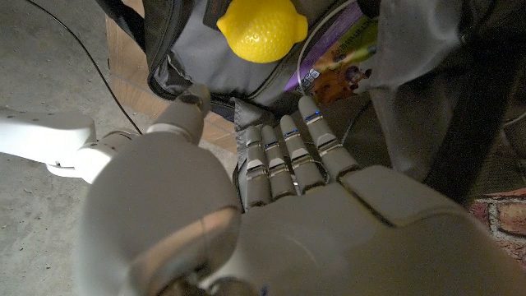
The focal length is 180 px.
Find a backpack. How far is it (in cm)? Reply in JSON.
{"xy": [446, 79], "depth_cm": 14.8}
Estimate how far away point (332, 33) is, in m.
0.208
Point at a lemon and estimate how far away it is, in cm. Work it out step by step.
Location: (261, 25)
Edge pixels: (221, 31), (306, 31)
Apparent span = 306 - 221 = 85 px
True span ~ 9.1 cm
Depth = focal length * true span / apparent span = 180 * 9.1 / 85 = 19.3 cm
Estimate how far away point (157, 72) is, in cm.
25.4
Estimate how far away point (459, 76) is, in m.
0.143
